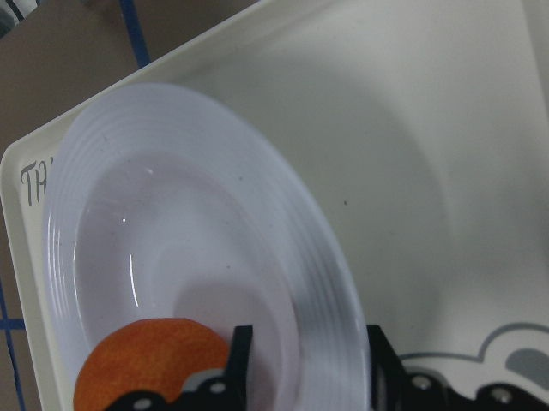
* **the orange seen at column 151, row 354 up/down from approach axis (gripper frame) (mm; count up as positive):** -7
* **wrist frame vert delta from the gripper axis to the white plate seen at column 177, row 216 (mm; use signs: + is up):** 47
* **the orange seen at column 151, row 354 lateral offset from jaws (mm; count right as positive):** -66
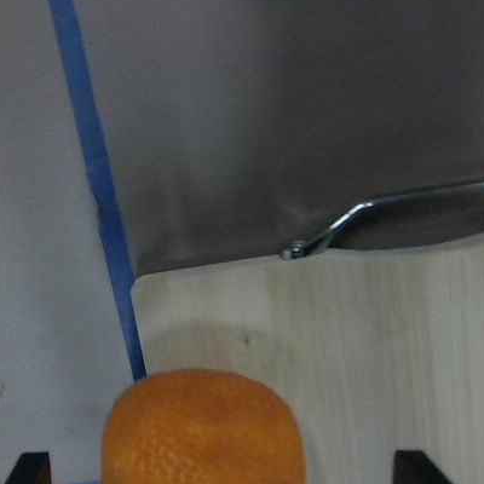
* **the orange seen at column 203, row 456 up/down from approach axis (gripper frame) (mm; count up as positive):** 3
* **the orange seen at column 203, row 456 lateral offset from jaws (mm; positive means right):** -4
